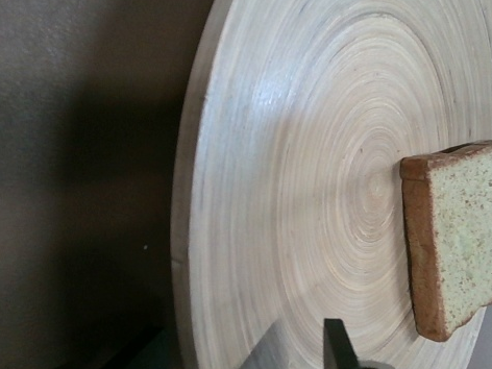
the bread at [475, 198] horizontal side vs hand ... right
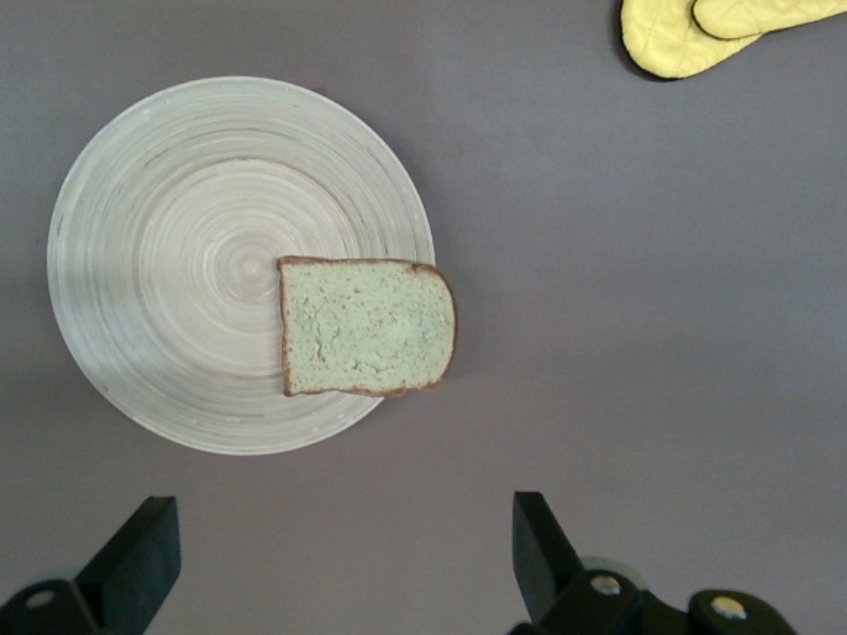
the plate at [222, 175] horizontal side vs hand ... left
